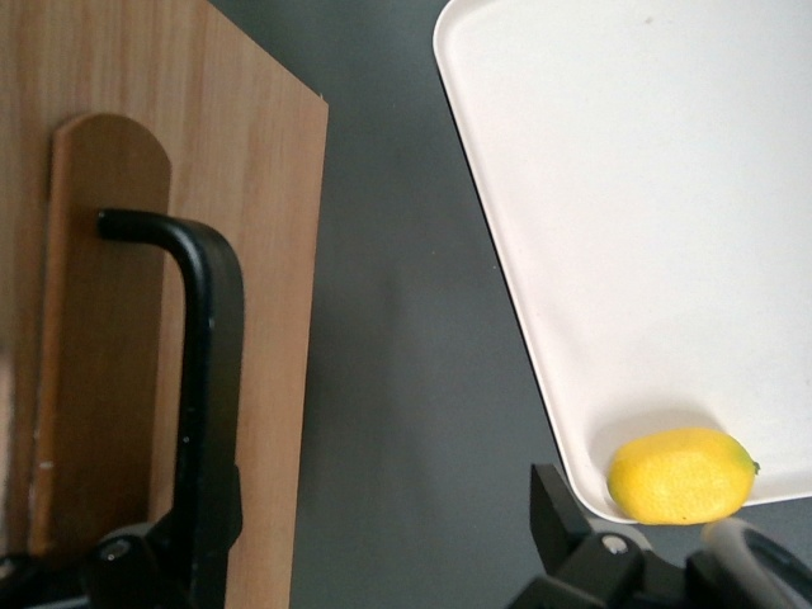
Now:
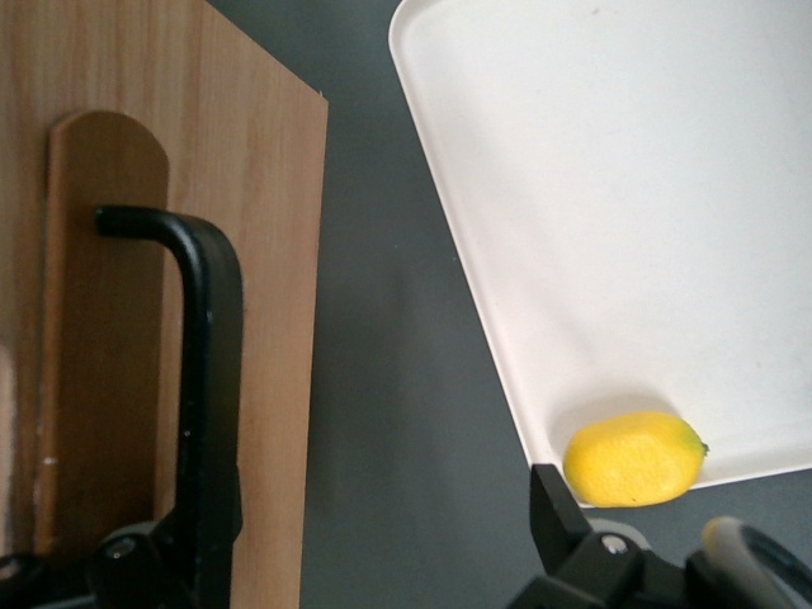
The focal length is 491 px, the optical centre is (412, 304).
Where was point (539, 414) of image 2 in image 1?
[580, 427]
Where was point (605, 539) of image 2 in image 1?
on the gripper
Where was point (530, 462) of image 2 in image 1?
[570, 476]
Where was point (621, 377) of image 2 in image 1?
[665, 391]
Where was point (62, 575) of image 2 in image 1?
on the gripper
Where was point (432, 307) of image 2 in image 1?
[470, 316]
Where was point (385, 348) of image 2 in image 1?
[419, 356]
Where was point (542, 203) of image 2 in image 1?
[588, 213]
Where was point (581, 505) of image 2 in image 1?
[619, 518]
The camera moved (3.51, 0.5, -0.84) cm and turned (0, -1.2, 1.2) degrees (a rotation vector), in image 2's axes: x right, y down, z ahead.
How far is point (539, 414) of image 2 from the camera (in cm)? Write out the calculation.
In image 1: (580, 427)
Lens distortion: small
With the camera's turn undone = (580, 427) rotated by (0, 1.2, -1.2) degrees = (594, 424)
Shift in x = 594 − 539 = 55 px
Pixels from centre = 594 − 412 = 182 px
Depth = (focal length × move right − pixels from centre × move ahead) / shift = (491 × 3.51 − 182 × (-0.84)) / 55 = (1723.41 − (-152.88)) / 55 = 1876.29 / 55 = 34.1 cm
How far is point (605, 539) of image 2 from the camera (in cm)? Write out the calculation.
In image 1: it moves with the camera, so can't triangulate
Depth ≈ 9.7 cm
